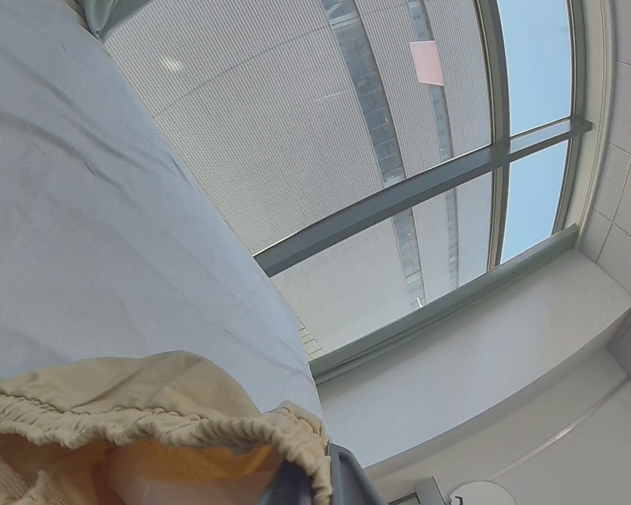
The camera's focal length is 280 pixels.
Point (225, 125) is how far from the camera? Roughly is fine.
It's about 115 centimetres away.
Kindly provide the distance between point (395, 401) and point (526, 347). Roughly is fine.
~106 centimetres
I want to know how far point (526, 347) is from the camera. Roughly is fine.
Looks like 162 centimetres.
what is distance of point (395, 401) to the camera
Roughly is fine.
That's 171 centimetres.
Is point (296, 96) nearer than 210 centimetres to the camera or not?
Yes
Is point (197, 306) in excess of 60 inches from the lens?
No
